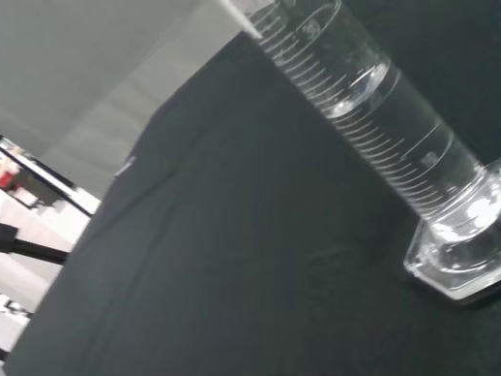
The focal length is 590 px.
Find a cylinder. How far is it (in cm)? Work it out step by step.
Location: (312, 39)
Endpoints: (335, 129), (399, 72)
Size in pixels = √((399 - 335)² + (129 - 72)²) = 86 px
Real size ≈ 2.6 cm
Depth = focal length × real size / size in pixels = 590 × 2.6 / 86 = 17.8 cm
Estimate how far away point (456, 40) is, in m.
0.33
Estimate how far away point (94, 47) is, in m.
1.56
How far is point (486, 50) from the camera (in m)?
0.30
